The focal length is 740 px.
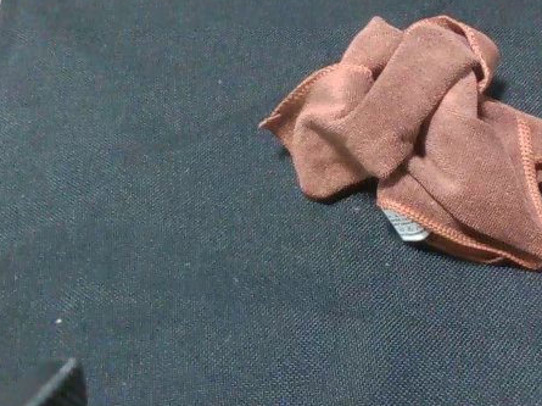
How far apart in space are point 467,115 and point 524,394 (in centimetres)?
14.1

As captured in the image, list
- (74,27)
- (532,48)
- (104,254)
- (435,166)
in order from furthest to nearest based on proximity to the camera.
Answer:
1. (74,27)
2. (532,48)
3. (104,254)
4. (435,166)

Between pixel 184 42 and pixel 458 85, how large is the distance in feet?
0.627

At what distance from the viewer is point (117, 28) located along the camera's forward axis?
503 mm

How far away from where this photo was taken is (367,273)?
38.9cm

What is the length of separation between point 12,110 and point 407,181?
0.832 ft

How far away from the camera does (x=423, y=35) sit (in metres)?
0.411

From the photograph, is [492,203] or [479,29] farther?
[479,29]

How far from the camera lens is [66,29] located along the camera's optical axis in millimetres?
506

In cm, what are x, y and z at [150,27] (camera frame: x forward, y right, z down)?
(50.2, -8.0, -11.7)

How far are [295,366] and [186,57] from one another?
0.727ft

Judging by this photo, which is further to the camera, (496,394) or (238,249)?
(238,249)

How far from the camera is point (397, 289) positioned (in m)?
0.382

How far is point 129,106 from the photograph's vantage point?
46.6 cm

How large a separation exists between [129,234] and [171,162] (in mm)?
52

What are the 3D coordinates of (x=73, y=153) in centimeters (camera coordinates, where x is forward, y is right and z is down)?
(45.0, -11.8, -3.0)

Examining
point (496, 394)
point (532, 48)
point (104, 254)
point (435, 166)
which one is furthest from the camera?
point (532, 48)

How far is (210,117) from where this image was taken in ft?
1.496

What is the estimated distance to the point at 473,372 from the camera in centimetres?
35.5

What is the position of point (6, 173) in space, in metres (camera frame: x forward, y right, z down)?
(0.445, -0.156, -0.017)

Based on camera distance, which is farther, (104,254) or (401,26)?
(401,26)

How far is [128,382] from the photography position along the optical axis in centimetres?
36.9

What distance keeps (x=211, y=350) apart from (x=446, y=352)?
0.118m
